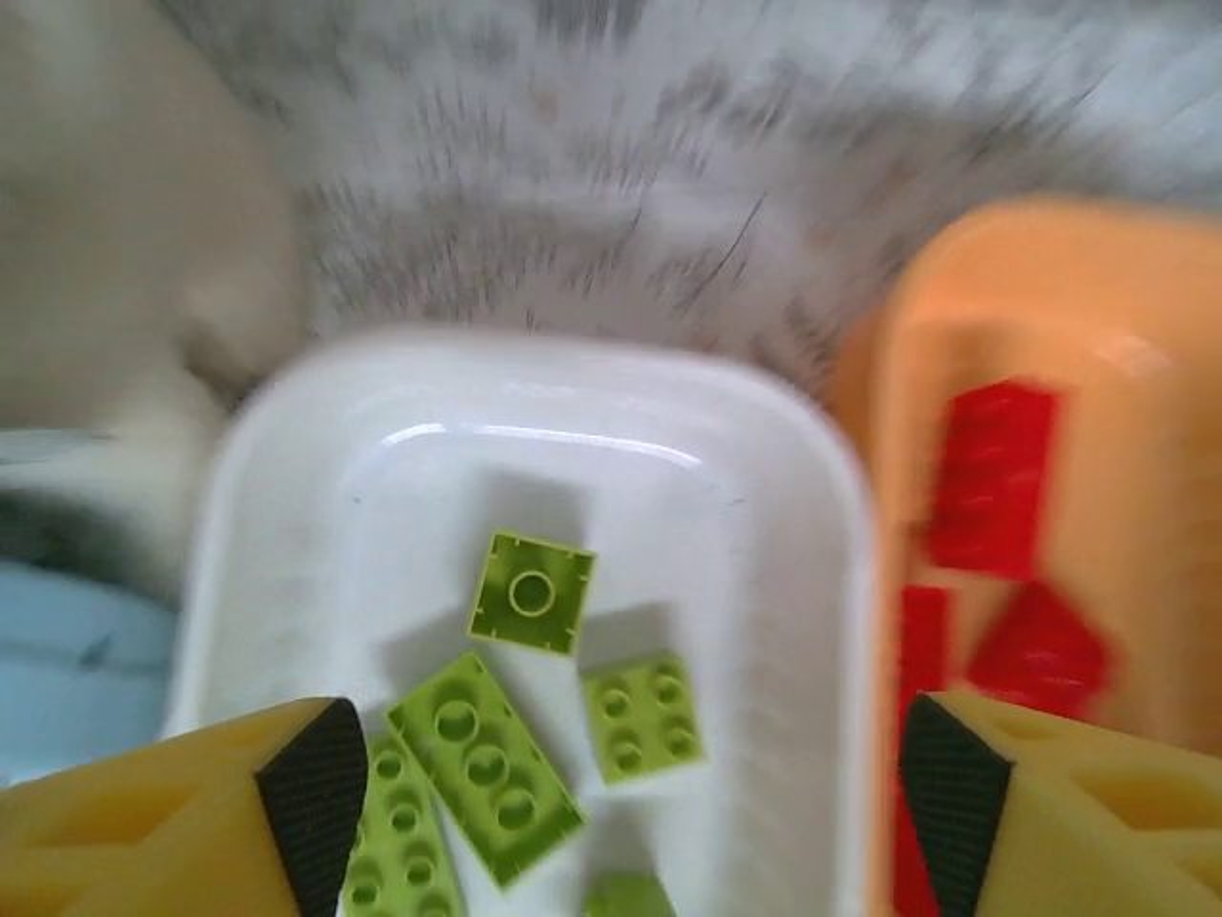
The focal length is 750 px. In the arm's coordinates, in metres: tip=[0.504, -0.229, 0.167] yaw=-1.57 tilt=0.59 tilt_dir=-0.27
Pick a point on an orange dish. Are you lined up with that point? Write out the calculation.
Orange dish: at (1070, 270)
Going straight down, the gripper lands at: (554, 628)
Gap right in the image ≈ 0.165 m
Gap up in the image ≈ 0.109 m
Image right, in the arm's axes = (cos(yaw), sin(yaw)) = (cos(-1.57), sin(-1.57)) = (0.001, -1.000)
Image up, in the arm's axes = (-sin(yaw), cos(yaw)) = (1.000, 0.001)
Move = gap right * image right + gap up * image up = 0.165 * (0.001, -1.000) + 0.109 * (1.000, 0.001) = (0.109, -0.165) m
New position = tip + move = (0.504, -0.229) + (0.109, -0.165) = (0.613, -0.394) m
Distance to move = sqrt(0.109^2 + (-0.165)^2) = 0.198 m
Lined up (within 0.02 m)? 0.198 >= 0.02, so no
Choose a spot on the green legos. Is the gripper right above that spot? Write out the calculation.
Green legos: at (485, 761)
Going straight down, the gripper lands at: (554, 628)
Gap right in the image ≈ -0.020 m
Gap up in the image ≈ -0.039 m
Image right, in the arm's axes = (cos(yaw), sin(yaw)) = (cos(-1.57), sin(-1.57)) = (0.001, -1.000)
Image up, in the arm's axes = (-sin(yaw), cos(yaw)) = (1.000, 0.001)
Move = gap right * image right + gap up * image up = -0.020 * (0.001, -1.000) + (-0.039) * (1.000, 0.001) = (-0.039, 0.020) m
New position = tip + move = (0.504, -0.229) + (-0.039, 0.020) = (0.465, -0.209) m
Distance to move = sqrt((-0.039)^2 + 0.020^2) = 0.044 m
Lined up (within 0.02 m)? 0.044 >= 0.02, so no
